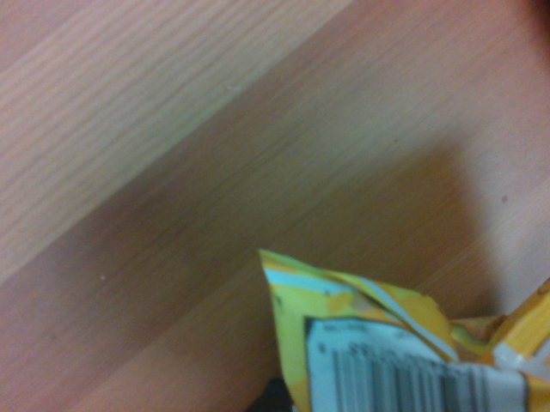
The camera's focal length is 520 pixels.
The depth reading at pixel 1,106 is 11.2 centimetres.
